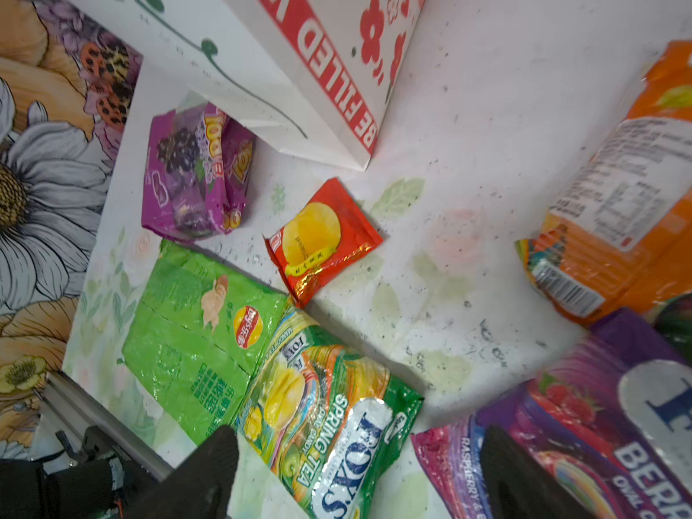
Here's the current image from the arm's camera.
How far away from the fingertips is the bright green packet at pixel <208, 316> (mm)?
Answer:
304 mm
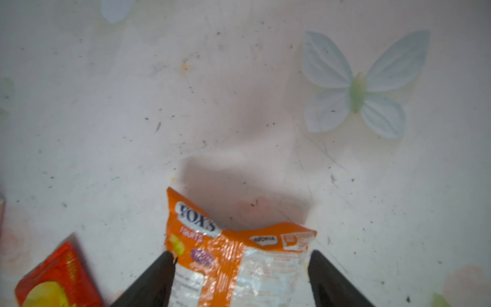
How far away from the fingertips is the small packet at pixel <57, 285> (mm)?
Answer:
215 mm
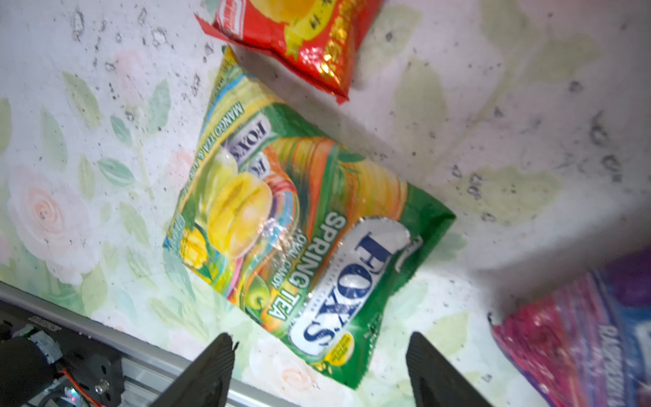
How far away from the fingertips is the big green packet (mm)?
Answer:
45 mm
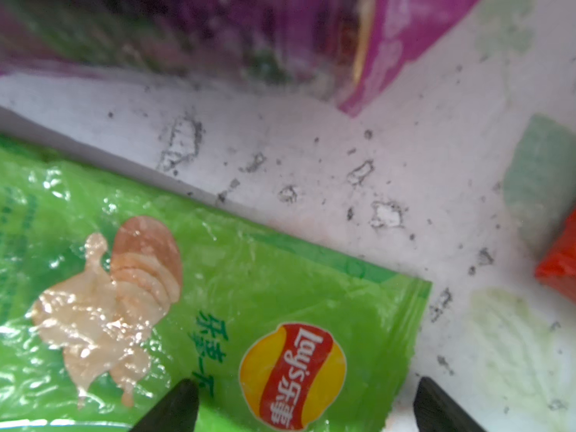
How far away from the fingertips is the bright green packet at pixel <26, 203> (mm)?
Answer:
105 mm
